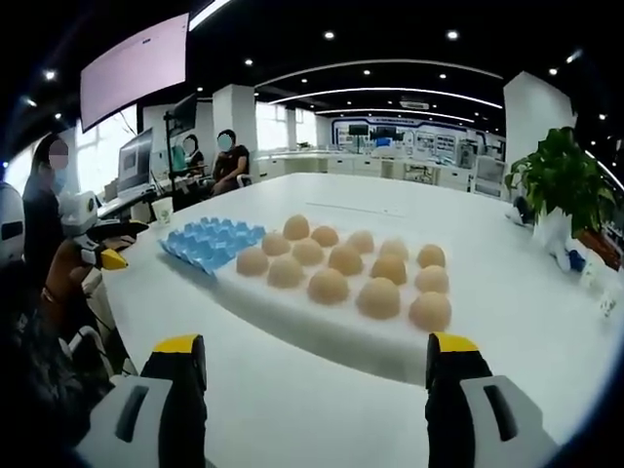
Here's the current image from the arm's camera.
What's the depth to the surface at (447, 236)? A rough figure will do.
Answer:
0.39 m
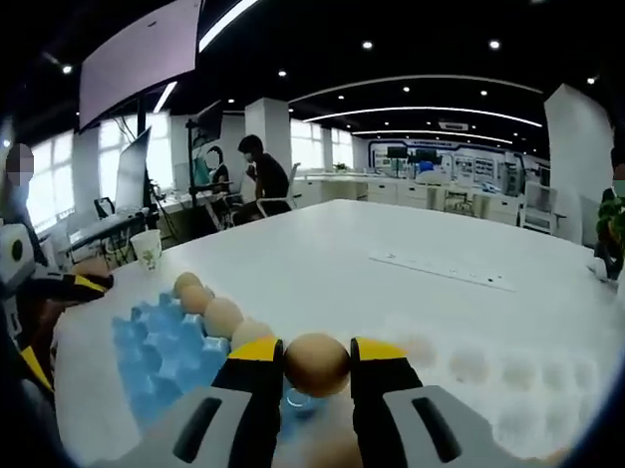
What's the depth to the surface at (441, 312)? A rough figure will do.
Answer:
0.22 m
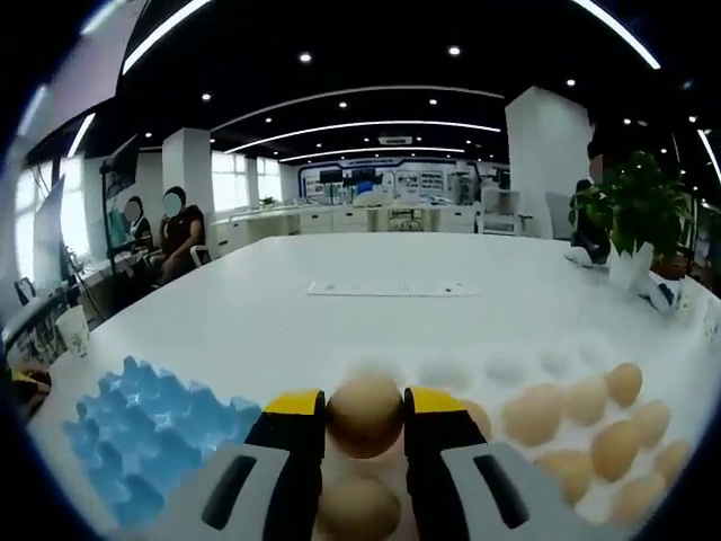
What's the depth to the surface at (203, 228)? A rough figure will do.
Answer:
1.70 m
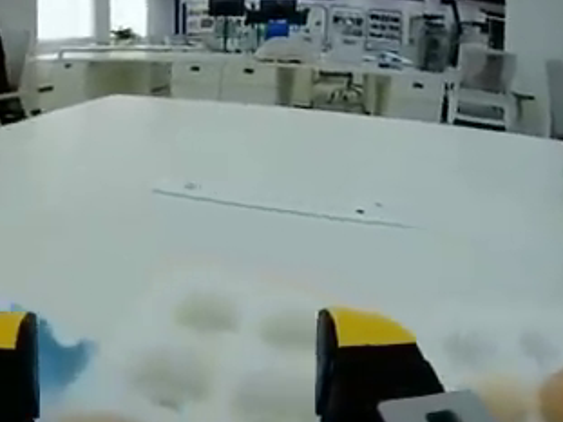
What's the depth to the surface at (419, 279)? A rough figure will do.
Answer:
0.32 m
